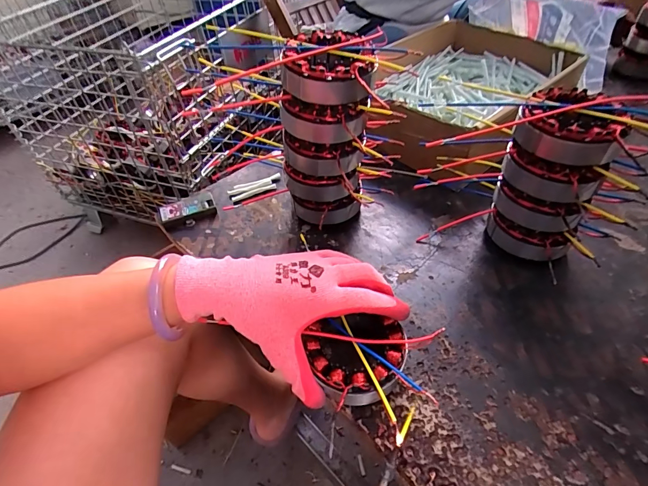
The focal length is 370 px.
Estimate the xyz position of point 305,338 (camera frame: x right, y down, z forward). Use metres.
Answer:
(-0.016, 0.080, 0.314)

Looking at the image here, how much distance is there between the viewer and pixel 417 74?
62.9 centimetres

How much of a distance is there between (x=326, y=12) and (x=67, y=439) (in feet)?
4.29

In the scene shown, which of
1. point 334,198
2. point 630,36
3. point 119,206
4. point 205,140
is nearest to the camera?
point 334,198

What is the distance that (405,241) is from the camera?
435 mm

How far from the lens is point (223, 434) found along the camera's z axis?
824mm

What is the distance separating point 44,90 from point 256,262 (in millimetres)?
1078

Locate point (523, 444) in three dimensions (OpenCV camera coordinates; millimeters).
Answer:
(152, 154, 286)

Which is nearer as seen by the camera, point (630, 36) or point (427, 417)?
point (427, 417)

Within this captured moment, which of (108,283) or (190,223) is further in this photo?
(190,223)

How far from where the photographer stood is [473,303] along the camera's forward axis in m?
0.37

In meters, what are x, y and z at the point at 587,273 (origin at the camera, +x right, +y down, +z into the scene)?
(0.277, 0.032, 0.394)

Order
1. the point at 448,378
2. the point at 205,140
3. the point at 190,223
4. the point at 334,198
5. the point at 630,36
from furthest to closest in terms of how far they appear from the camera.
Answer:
the point at 205,140 → the point at 630,36 → the point at 190,223 → the point at 334,198 → the point at 448,378

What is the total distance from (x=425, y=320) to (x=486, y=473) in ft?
0.43

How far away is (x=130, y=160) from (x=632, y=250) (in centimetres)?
109.3

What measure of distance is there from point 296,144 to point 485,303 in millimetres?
247

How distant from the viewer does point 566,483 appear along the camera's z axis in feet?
0.88

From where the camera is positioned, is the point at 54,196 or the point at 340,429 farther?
the point at 54,196

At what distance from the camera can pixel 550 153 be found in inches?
12.62

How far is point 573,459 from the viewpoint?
27.8cm

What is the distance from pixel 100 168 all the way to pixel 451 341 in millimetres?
1139

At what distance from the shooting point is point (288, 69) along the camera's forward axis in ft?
1.05

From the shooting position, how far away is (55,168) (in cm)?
118.4
